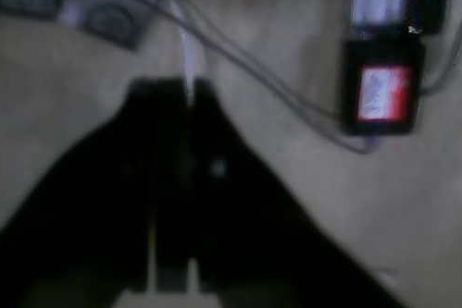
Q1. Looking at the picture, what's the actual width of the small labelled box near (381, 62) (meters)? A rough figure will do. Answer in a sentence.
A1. The estimated width of the small labelled box near (381, 62) is 0.10 meters.

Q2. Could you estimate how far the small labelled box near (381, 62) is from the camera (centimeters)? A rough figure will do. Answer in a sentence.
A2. Measured from the camera, the small labelled box near (381, 62) is 62 centimeters away.

